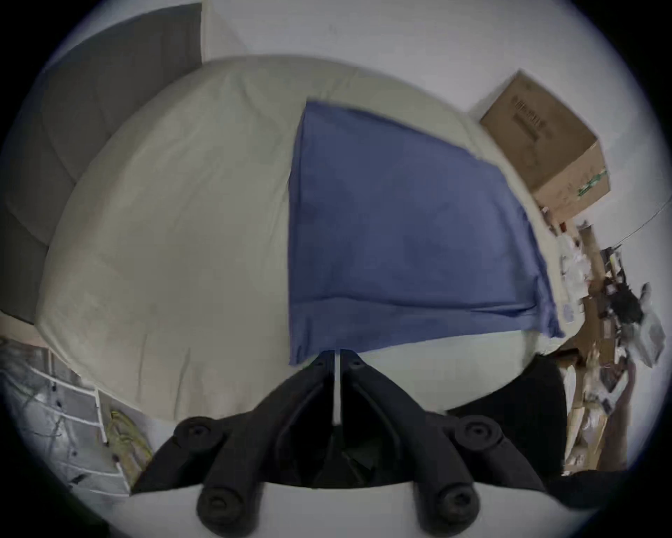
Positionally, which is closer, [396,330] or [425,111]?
[396,330]

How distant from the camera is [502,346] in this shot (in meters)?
0.242

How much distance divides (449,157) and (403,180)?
0.668 ft

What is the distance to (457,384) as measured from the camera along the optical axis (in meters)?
0.206

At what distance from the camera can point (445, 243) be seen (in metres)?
0.259

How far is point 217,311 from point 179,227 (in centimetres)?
11.0

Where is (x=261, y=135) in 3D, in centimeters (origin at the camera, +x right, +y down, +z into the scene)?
(-11.4, -20.7, 24.6)

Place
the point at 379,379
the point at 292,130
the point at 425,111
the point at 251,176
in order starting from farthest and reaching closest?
the point at 425,111, the point at 292,130, the point at 251,176, the point at 379,379

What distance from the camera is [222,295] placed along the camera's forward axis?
0.172m

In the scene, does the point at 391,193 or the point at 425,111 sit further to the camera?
the point at 425,111

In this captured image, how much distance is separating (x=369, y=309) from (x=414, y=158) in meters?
0.293

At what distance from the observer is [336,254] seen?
217 millimetres

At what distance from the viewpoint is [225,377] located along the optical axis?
15.0cm

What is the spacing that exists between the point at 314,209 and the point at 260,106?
0.265 m

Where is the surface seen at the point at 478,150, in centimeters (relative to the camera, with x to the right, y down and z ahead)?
(45.9, -38.6, 45.5)

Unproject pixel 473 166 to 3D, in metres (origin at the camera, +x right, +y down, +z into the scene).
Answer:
(0.348, -0.264, 0.383)

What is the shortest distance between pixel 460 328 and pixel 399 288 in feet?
0.370

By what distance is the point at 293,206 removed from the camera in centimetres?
22.2

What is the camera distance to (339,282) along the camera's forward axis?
0.205m

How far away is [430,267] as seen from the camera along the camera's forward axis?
0.788 ft

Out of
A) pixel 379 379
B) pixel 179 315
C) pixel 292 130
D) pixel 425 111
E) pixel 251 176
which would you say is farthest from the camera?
pixel 425 111

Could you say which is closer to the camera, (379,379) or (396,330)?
(379,379)

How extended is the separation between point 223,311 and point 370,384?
6.12 inches
